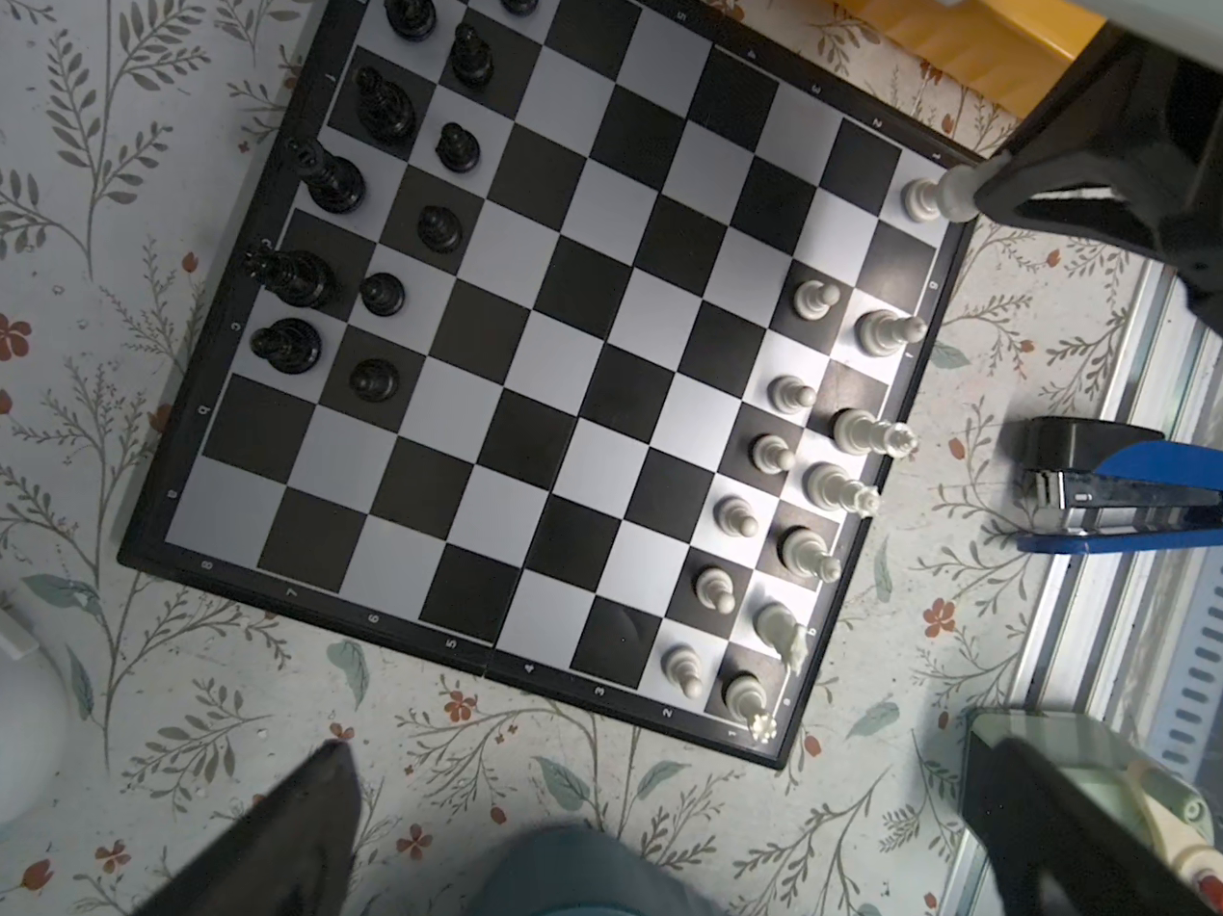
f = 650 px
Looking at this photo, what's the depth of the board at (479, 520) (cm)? 26.6 cm
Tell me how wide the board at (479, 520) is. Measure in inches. 9.8 in
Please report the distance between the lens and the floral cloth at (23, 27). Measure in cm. 24.3 cm
